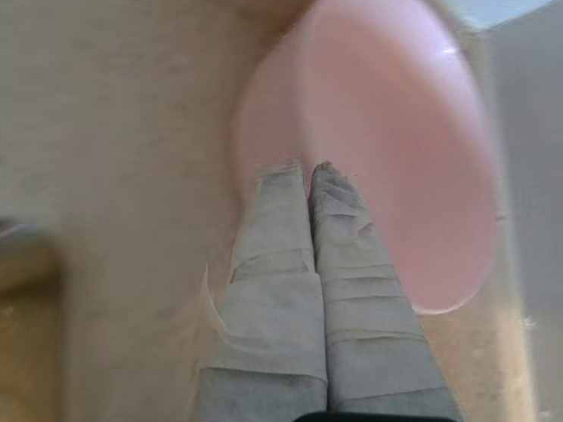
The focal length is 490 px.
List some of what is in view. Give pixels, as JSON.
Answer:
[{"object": "pink bowl", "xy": [399, 139]}]

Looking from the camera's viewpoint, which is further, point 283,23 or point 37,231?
point 283,23

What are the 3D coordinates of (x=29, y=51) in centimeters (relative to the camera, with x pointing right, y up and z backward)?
(-7.3, 4.6, -13.6)

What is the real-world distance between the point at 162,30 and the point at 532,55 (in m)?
0.182

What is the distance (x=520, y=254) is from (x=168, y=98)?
183mm

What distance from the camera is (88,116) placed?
14.6 centimetres

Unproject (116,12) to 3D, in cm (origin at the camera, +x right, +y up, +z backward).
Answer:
(-5.5, 6.6, -15.8)

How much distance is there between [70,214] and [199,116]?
6.0 cm

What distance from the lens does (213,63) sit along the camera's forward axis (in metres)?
0.184

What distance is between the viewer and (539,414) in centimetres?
23.1

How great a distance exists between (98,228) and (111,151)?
25 millimetres

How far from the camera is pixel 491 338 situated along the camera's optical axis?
0.236 meters

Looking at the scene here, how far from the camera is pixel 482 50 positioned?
259mm

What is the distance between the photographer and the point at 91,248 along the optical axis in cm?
14.3

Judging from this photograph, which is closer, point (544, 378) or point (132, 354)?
point (132, 354)

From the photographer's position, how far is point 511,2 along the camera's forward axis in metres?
0.239

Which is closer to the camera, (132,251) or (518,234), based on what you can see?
(132,251)

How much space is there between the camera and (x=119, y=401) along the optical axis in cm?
14.2
